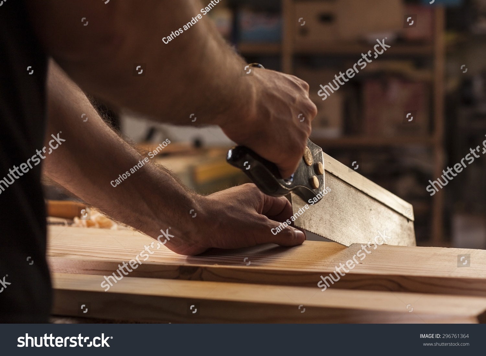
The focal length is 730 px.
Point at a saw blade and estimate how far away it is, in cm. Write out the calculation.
Position in the image: (351, 216)
Opposite edges: (291, 201), (412, 231)
Apparent size = √((412 - 291)² + (231 - 201)²) = 125 px
Physical size ≈ 18.8 cm
Depth = focal length · physical size / apparent size = 730 · 18.8 / 125 = 109.8 cm
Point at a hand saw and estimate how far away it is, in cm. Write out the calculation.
Position in the image: (324, 204)
Opposite edges: (228, 153), (414, 239)
Apparent size = √((414 - 228)² + (239 - 153)²) = 205 px
Physical size ≈ 29.6 cm
Depth = focal length · physical size / apparent size = 730 · 29.6 / 205 = 105.4 cm
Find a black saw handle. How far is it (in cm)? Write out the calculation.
Position in the image: (272, 176)
Opposite edges: (227, 161), (323, 181)
Apparent size = √((323 - 227)² + (181 - 161)²) = 98 px
Physical size ≈ 12.9 cm
Depth = focal length · physical size / apparent size = 730 · 12.9 / 98 = 96.1 cm
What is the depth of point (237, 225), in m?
1.054
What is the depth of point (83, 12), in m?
0.734
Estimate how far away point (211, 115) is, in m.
0.833
